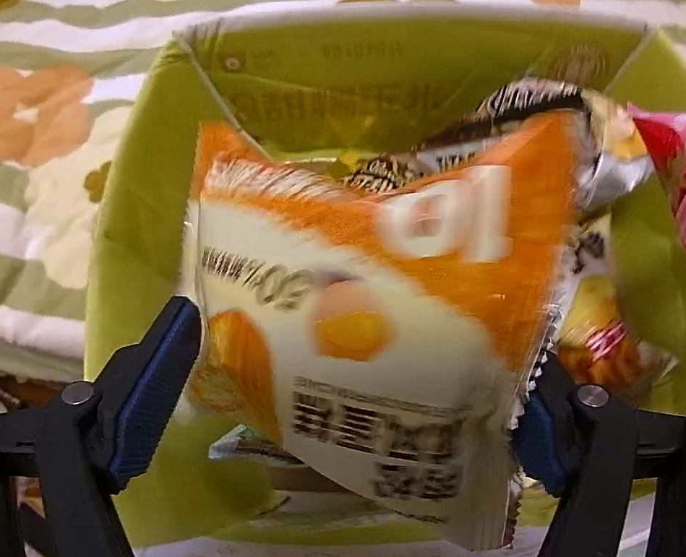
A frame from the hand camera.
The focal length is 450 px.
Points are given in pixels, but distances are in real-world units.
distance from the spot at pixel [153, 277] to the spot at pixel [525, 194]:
16.9 cm
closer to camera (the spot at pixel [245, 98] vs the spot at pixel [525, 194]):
the spot at pixel [525, 194]
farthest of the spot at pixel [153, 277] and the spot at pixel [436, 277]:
the spot at pixel [153, 277]
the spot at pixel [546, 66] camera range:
23.6 cm
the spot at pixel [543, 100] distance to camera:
21.3 cm
